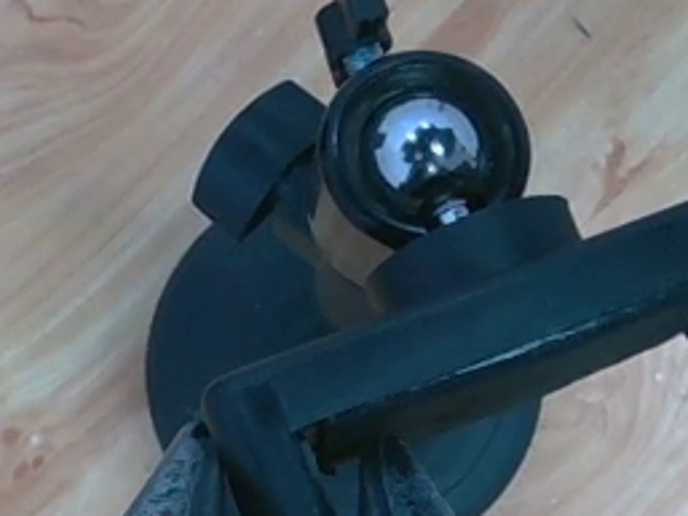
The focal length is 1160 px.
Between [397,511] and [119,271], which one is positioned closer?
[397,511]

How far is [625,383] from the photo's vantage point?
33.9cm

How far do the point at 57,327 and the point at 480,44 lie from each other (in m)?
0.154

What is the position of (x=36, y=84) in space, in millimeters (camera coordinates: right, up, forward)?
(-95, 53, 355)

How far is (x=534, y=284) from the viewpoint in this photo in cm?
12.7

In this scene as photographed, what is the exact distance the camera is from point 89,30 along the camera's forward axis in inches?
14.12

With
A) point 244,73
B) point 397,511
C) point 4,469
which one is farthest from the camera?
point 244,73

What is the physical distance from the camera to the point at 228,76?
1.168ft

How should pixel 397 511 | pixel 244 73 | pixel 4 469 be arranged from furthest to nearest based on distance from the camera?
pixel 244 73, pixel 4 469, pixel 397 511

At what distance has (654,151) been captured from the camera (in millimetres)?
353

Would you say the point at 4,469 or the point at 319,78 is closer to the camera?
the point at 4,469

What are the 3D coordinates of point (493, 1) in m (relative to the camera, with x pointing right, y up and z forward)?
(0.046, 0.079, 0.362)

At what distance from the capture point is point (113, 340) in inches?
13.37

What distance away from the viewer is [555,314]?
12.6cm

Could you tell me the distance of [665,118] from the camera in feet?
1.165

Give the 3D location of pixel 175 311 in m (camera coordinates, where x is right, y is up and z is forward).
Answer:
(-0.048, -0.016, 0.330)

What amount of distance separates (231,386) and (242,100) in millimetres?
240

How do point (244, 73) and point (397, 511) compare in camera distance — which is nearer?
point (397, 511)

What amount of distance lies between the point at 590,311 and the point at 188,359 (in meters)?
0.214

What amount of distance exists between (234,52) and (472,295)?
245 millimetres

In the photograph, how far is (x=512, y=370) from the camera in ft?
0.416

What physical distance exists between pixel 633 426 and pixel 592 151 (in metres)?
0.083

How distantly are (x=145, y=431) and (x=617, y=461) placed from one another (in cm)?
13.7
